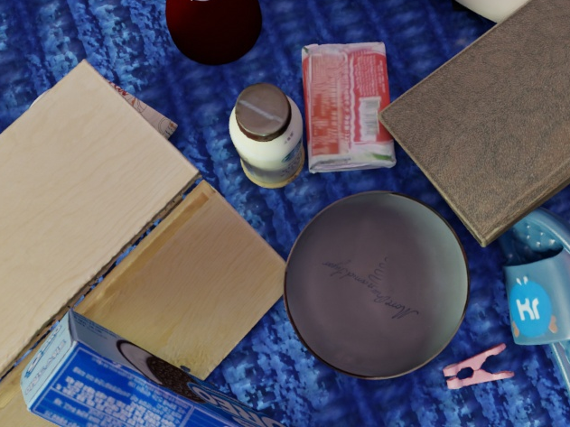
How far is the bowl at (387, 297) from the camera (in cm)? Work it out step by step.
Endpoints: (375, 191), (375, 380)
Actual size ≈ 15.6 cm
Apparent size = 380 - 191 = 189 px
Focal length ≈ 830 px
Depth = focal length · actual size / apparent size = 830 · 15.6 / 189 = 68.5 cm
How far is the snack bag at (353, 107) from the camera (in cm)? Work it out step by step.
Endpoints: (348, 43), (348, 170)
Actual size ≈ 11.3 cm
Apparent size = 170 - 43 = 127 px
Depth = focal length · actual size / apparent size = 830 · 11.3 / 127 = 73.9 cm
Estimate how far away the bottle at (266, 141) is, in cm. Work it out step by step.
Endpoints: (266, 83), (267, 188)
Actual size ≈ 8.4 cm
Apparent size = √((267 - 266)² + (188 - 83)²) = 105 px
Depth = focal length · actual size / apparent size = 830 · 8.4 / 105 = 66.4 cm
